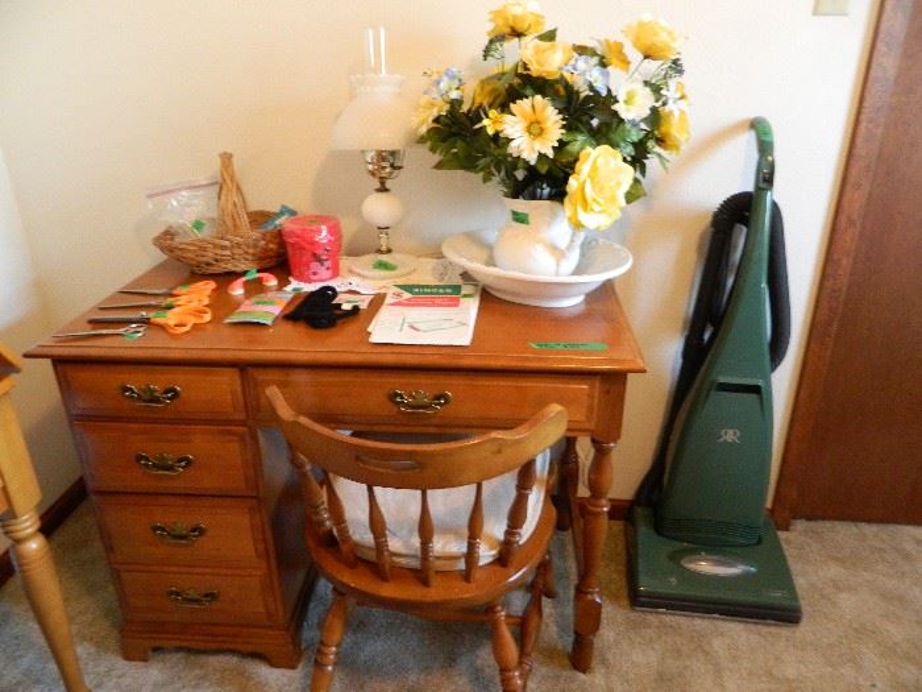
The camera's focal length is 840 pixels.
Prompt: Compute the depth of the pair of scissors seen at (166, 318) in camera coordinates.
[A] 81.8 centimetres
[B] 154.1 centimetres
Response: B

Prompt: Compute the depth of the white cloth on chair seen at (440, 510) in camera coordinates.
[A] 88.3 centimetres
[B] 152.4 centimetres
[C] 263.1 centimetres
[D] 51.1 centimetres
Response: B

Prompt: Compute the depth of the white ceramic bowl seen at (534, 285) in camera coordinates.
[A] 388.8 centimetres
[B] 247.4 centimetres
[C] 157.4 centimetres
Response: C

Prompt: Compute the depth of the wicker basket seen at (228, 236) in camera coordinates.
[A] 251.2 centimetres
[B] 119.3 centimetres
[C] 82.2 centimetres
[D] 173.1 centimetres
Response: D

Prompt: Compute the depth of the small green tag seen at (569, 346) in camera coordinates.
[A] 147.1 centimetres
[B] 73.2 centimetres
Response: A

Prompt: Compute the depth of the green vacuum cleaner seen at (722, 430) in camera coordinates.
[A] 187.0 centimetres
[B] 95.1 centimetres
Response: A

